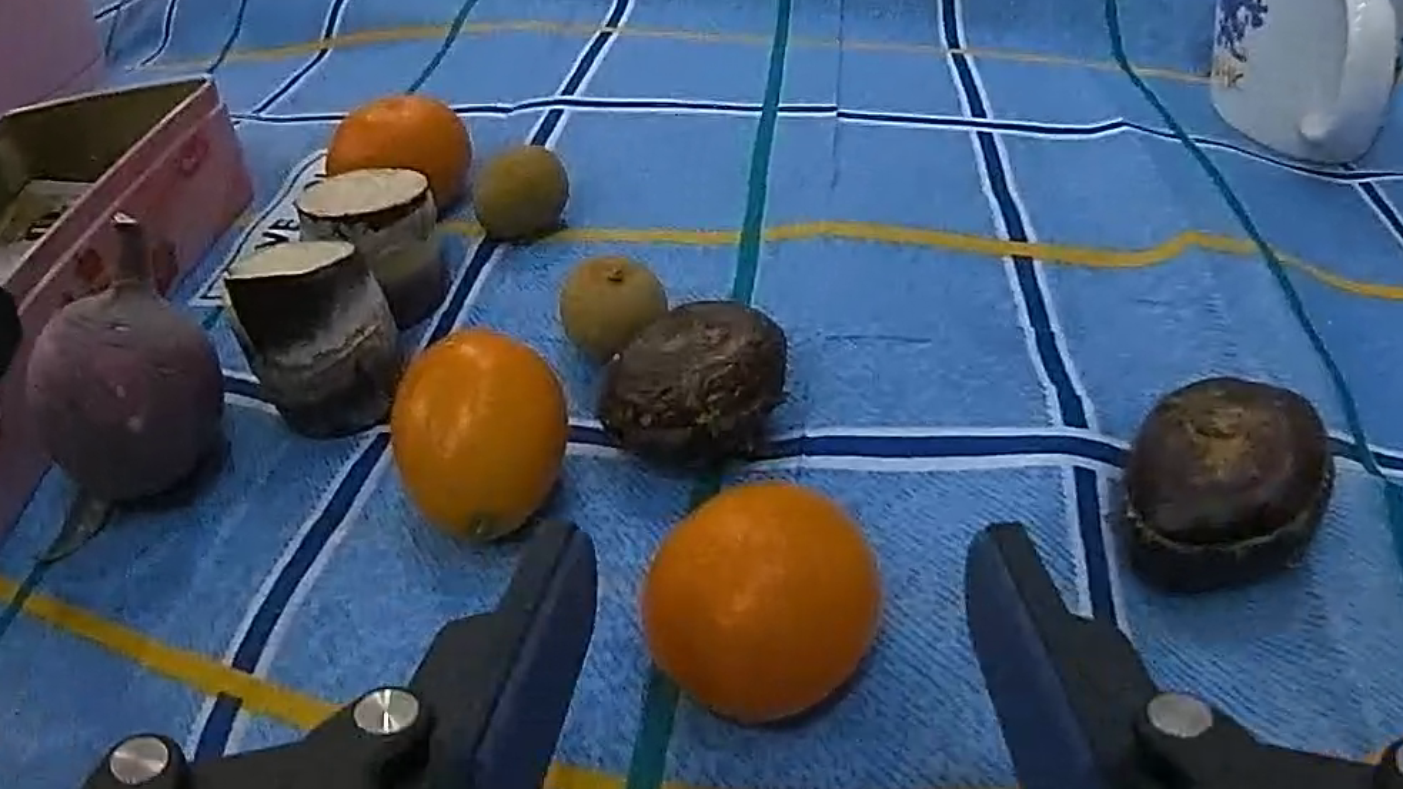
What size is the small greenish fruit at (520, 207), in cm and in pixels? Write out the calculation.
True size ≈ 2.8 cm
Opposite edges: (520, 146), (520, 241)
Size in the image = 241 − 146 = 95 px
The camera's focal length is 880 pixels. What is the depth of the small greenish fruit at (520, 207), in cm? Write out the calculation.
Distance from the camera = focal length × true size / size in the image = 880 × 2.8 / 95 = 25.9 cm
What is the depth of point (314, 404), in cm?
18.2
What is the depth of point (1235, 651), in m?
0.137
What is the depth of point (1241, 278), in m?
0.217
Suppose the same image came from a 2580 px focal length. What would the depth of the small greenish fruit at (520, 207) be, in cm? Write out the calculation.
Distance from the camera = focal length × true size / size in the image = 2580 × 2.8 / 95 = 76.0 cm
